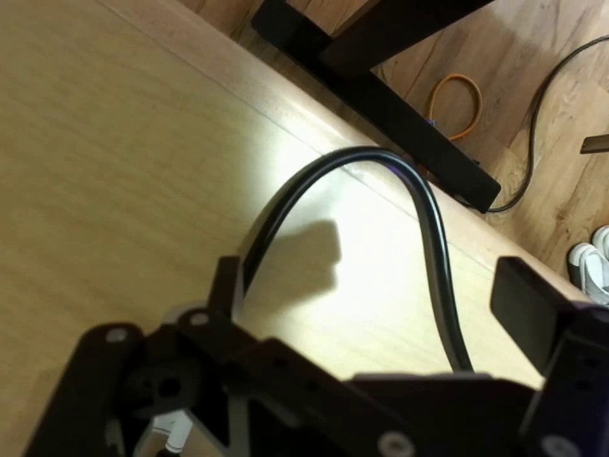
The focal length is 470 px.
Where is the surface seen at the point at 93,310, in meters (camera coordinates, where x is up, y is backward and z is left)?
(-0.038, -0.210, 0.097)

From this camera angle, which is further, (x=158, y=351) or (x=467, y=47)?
(x=467, y=47)

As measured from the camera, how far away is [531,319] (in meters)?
0.140

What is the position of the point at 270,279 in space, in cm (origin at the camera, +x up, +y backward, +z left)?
(-2.6, -23.3, 1.7)

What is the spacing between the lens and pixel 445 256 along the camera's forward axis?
251 millimetres

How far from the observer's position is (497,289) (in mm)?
163

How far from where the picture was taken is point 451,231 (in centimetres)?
26.1

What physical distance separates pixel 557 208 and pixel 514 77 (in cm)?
36.0

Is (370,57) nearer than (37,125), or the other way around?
(37,125)

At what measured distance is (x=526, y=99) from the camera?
1.202 m

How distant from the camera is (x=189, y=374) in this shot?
11.3 cm

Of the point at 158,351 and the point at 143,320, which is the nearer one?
the point at 158,351

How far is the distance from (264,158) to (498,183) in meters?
1.004

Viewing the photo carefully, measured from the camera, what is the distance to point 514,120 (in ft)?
3.921

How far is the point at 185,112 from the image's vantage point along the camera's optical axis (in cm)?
21.5

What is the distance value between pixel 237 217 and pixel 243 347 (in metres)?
0.132

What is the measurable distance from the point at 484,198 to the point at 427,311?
3.023 ft
